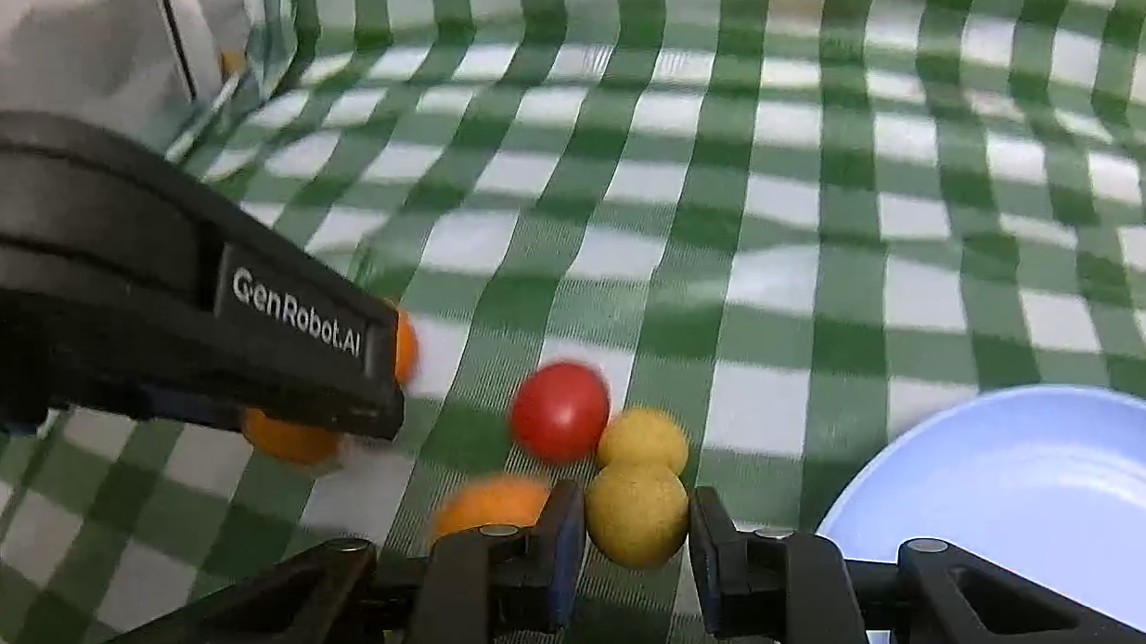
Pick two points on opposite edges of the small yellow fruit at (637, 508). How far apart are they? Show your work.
True span: about 2.1 cm
Opposite edges: (637, 462), (637, 568)
Span in pixels = 568 - 462 = 106 px
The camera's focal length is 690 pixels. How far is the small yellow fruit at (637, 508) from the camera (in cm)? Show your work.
Depth = focal length * true span / span in pixels = 690 * 2.1 / 106 = 13.7 cm
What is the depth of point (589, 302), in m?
0.25
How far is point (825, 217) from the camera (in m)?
0.28
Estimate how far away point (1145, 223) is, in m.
0.28
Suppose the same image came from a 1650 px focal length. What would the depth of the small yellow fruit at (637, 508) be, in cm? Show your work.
Depth = focal length * true span / span in pixels = 1650 * 2.1 / 106 = 32.7 cm
